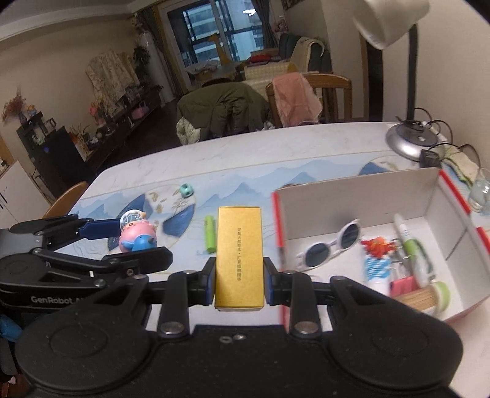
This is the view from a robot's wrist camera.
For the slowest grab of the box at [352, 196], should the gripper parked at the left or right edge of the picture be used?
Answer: Left
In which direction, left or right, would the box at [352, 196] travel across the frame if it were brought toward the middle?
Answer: Left
